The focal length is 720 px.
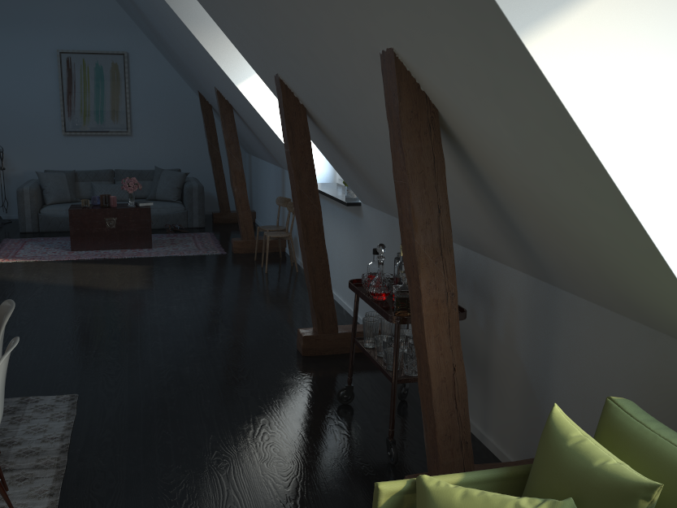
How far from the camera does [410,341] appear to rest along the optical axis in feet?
12.0

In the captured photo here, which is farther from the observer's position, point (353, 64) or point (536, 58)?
point (353, 64)

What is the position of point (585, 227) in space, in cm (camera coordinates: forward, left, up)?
(229, -77, 8)

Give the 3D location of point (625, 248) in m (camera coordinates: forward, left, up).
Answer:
(2.16, -0.85, 0.02)

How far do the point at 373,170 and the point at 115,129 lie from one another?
7327mm

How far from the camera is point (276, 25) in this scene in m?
3.63

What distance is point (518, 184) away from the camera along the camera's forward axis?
98.1 inches

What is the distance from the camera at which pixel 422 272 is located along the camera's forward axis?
2.71 m

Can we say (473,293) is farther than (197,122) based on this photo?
No

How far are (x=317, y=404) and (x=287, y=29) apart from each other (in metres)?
2.04

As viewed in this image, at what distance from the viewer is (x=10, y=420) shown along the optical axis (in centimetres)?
379

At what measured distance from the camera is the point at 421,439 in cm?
371

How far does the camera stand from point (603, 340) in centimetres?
272

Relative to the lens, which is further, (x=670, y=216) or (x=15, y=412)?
(x=15, y=412)

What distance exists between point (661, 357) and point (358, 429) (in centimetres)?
179

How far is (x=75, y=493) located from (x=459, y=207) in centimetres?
214

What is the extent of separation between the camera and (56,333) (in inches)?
208

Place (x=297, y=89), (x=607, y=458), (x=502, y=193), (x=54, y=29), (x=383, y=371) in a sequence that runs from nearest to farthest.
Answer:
1. (x=607, y=458)
2. (x=502, y=193)
3. (x=383, y=371)
4. (x=297, y=89)
5. (x=54, y=29)

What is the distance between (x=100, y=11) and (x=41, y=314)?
6061 mm

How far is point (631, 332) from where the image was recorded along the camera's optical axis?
256 cm

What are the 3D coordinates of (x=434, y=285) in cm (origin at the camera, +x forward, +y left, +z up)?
(274, -36, -12)

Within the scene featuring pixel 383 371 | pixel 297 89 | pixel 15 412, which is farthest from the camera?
pixel 297 89

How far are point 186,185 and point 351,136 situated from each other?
617cm
